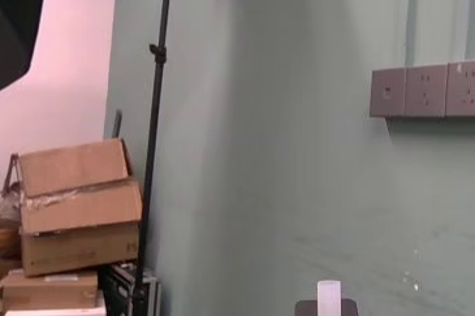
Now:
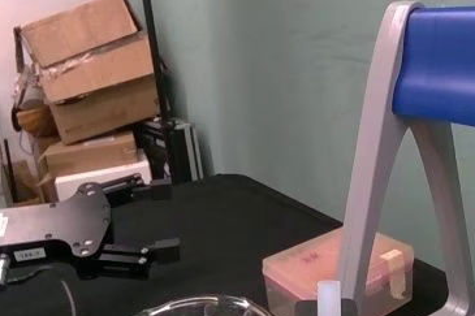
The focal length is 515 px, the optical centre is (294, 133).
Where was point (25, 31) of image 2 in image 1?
[21, 160]
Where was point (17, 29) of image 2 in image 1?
[15, 156]
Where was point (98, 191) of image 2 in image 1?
out of view
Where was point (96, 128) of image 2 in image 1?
[63, 264]
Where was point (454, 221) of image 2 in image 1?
out of view
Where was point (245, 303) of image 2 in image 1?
out of view
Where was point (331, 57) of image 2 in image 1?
[307, 262]
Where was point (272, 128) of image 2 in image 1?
[238, 308]
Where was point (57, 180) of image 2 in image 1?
[8, 313]
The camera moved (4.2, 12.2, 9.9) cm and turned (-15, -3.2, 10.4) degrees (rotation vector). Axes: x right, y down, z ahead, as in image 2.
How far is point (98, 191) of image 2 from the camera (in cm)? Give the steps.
Same point in image 1: out of view, so can't triangulate
Depth by eye ≈ 43.2 cm
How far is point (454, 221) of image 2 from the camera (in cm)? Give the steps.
Same point in image 1: out of view, so can't triangulate
Depth by eye ≈ 39.4 cm
